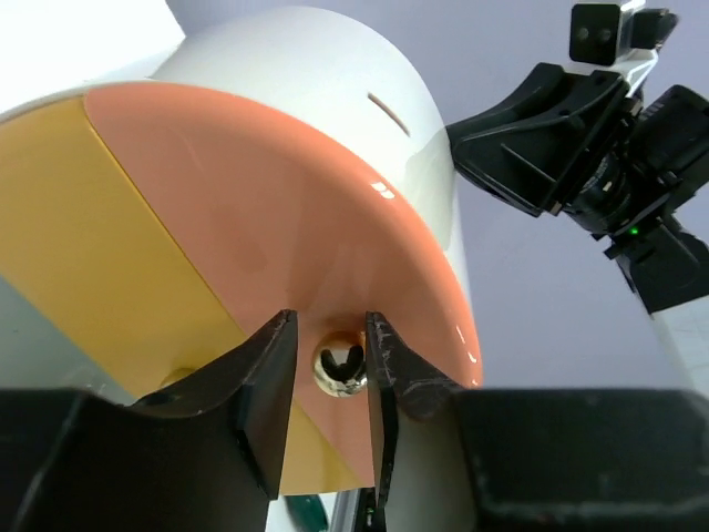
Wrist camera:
Operator: Distance, the brass knob at (340,367) to the spot at (415,136)? A rough figure will do.
Robot: approximately 100 millimeters
Operator: Distance, the spot at (142,337) to the spot at (143,330)? A rough figure will do.
Robot: approximately 4 millimeters
Operator: Distance, the spot at (267,90) to the spot at (628,382)? A rough figure will do.
Robot: approximately 797 millimeters
Operator: Distance, the spot at (657,307) to the spot at (78,292)? A rough figure will do.
Robot: approximately 412 millimeters
Operator: Looking at this photo, what's the depth of the spot at (415,136)? A rough figure will do.
Robot: approximately 183 millimeters
Operator: Is it the case that the spot at (143,330) lies farther from the camera than the spot at (267,90)?
Robot: yes
Operator: depth from camera for the brass knob at (340,367)
A rough figure will do.
Robot: approximately 152 millimeters
